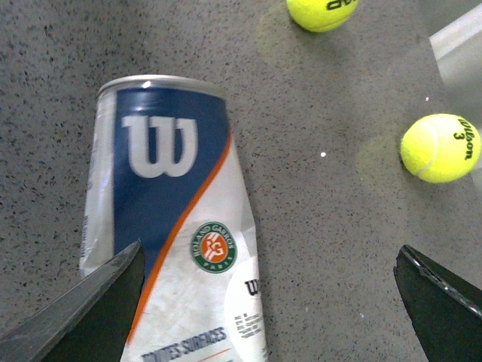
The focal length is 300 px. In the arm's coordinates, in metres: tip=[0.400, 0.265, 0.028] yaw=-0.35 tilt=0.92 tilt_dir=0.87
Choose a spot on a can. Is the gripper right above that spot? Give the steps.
Can: at (169, 226)
Where the gripper would land: (200, 263)
Gap right in the picture: about -0.019 m
Gap up in the picture: about 0.017 m
Picture right, in the arm's axes = (cos(yaw), sin(yaw)) = (cos(-0.35), sin(-0.35)) = (0.939, -0.343)
Picture up, in the arm's axes = (-sin(yaw), cos(yaw)) = (0.343, 0.939)
Move = gap right * picture right + gap up * picture up = -0.019 * (0.939, -0.343) + 0.017 * (0.343, 0.939) = (-0.012, 0.022) m
Target = tip + move = (0.400, 0.265) + (-0.012, 0.022) = (0.388, 0.287) m
Distance to move = sqrt((-0.012)^2 + 0.022^2) = 0.025 m
Lined up (within 0.02 m)? 0.025 >= 0.02, so no
